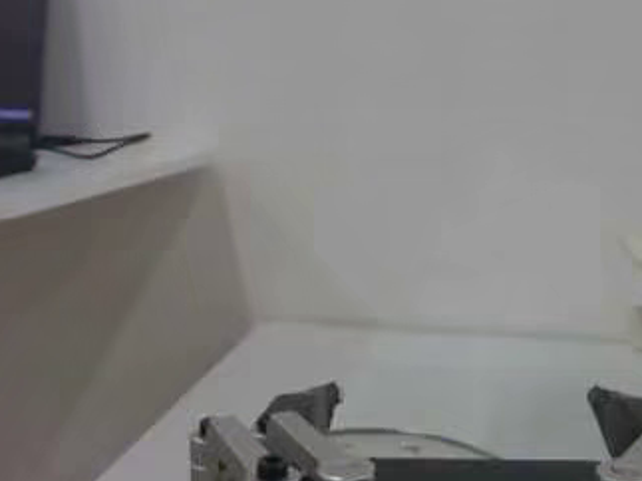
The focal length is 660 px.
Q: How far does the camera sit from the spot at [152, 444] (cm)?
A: 57.9
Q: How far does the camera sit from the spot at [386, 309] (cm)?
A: 80.4
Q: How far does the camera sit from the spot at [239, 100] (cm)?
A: 79.8
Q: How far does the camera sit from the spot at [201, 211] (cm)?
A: 84.3
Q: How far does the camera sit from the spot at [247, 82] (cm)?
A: 79.0
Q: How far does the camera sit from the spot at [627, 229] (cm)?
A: 70.6
